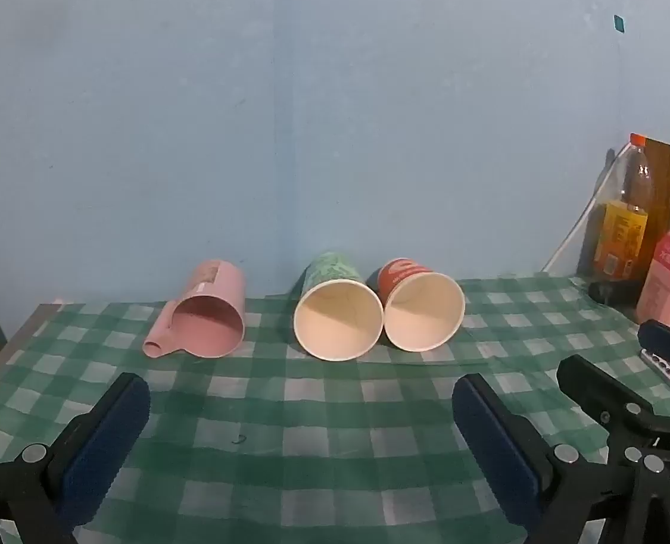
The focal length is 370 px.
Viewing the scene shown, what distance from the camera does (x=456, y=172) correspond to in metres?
0.427

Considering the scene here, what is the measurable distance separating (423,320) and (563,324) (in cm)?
20.5

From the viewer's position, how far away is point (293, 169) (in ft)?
1.311

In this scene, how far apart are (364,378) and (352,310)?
0.221ft

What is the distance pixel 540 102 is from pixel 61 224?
25.74 inches

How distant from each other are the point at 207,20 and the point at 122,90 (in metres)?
0.125

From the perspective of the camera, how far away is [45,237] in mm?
384

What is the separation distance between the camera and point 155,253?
0.412 m

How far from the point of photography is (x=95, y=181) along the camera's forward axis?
1.204ft

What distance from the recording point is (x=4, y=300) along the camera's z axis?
0.406 m

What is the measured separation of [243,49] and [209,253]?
243 millimetres

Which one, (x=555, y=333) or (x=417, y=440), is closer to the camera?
(x=417, y=440)

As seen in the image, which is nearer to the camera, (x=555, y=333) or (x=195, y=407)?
(x=195, y=407)

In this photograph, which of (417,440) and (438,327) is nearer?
(417,440)

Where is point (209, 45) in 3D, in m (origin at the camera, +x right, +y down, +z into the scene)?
(-0.131, -0.248, 0.328)

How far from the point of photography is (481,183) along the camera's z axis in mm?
436

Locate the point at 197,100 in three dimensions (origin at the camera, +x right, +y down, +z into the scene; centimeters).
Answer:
(-14.8, -19.0, 35.2)

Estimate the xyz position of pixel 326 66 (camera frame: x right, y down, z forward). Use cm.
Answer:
(-0.6, -22.4, 35.7)

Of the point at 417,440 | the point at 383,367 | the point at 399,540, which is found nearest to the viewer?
the point at 399,540

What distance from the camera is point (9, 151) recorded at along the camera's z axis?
1.061ft

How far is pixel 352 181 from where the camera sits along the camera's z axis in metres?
0.416

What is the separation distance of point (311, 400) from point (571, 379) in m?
0.217

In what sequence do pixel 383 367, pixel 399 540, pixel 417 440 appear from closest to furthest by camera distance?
pixel 399 540, pixel 417 440, pixel 383 367
